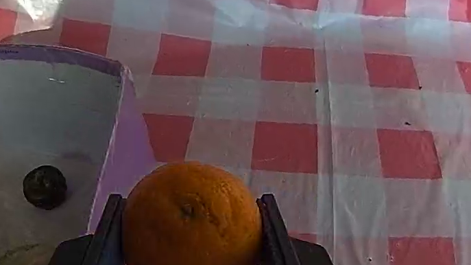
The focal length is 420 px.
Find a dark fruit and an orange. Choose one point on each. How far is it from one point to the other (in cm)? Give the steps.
Dark fruit: pixel (46, 185), depth ≈ 32.2 cm
Orange: pixel (190, 231), depth ≈ 9.4 cm
Offset across the image ≈ 12.2 cm
Depth offset = 32.2 - 9.4 = 22.8 cm
Distance = √(offset across the image² + depth offset²) = √(12.2² + 22.8²) = 25.9 cm
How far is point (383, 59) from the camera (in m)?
0.423
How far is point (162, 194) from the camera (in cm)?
10.0
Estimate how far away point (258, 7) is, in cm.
45.8
